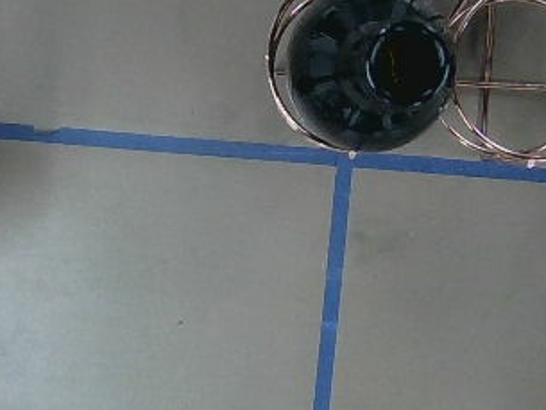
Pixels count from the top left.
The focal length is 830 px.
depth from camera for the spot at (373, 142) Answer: Close to 342 millimeters.
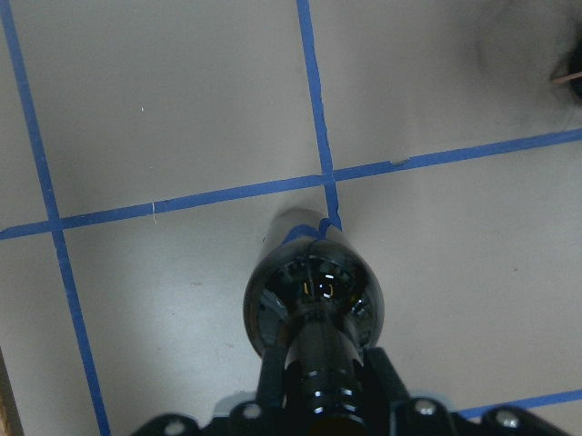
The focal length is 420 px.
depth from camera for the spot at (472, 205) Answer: Close to 365 millimeters.
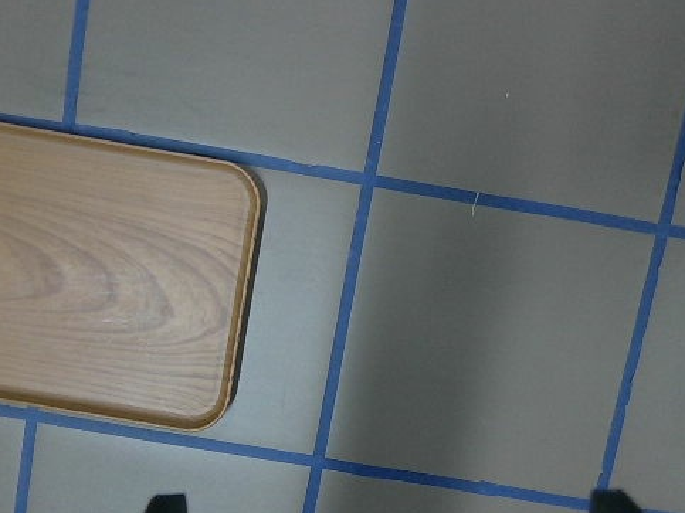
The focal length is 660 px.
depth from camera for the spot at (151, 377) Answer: Close to 538 millimeters.
